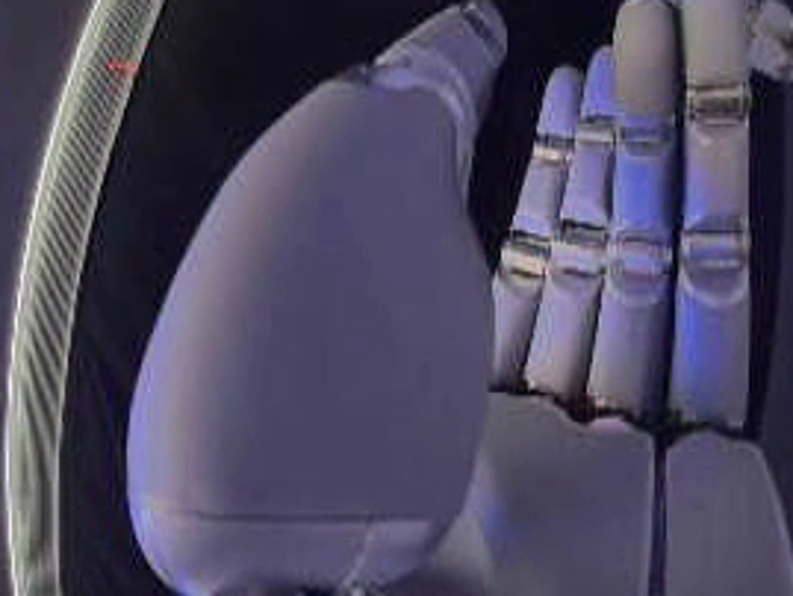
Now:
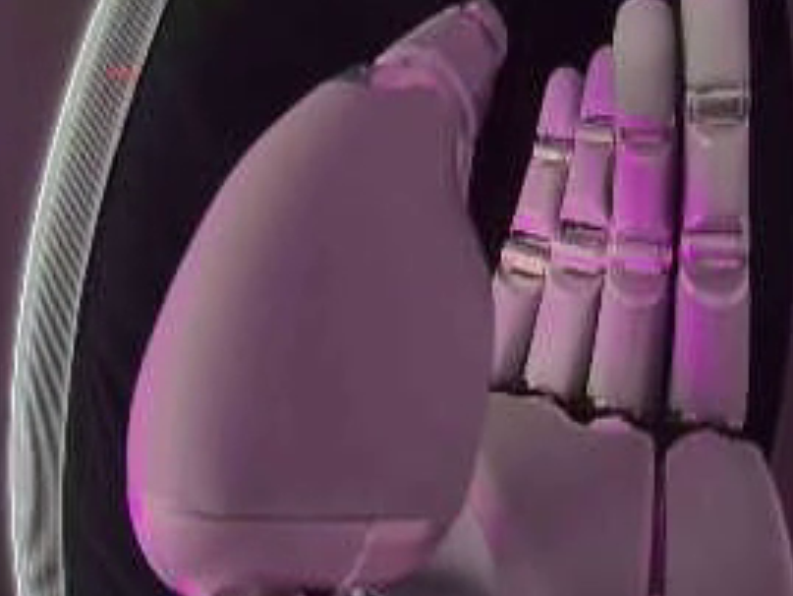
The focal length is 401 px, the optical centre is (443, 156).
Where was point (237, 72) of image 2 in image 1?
[236, 67]
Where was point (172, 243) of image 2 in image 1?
[170, 236]
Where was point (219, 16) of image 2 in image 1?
[219, 11]
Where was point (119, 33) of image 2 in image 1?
[118, 28]
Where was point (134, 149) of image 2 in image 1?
[132, 143]
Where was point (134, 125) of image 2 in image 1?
[132, 119]
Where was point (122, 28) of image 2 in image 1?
[121, 22]
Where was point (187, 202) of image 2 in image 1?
[185, 196]
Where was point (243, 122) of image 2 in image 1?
[242, 117]
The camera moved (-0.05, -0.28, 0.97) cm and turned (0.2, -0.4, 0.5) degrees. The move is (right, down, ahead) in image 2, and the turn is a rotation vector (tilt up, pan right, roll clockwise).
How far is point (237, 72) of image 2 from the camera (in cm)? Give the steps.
Same point in image 1: (236, 67)
Lens distortion: too large to triangulate
Depth by eye ~ 88.8 cm
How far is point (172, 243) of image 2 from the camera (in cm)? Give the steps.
Same point in image 1: (170, 236)
Lens distortion: too large to triangulate
Depth by eye ~ 82.8 cm
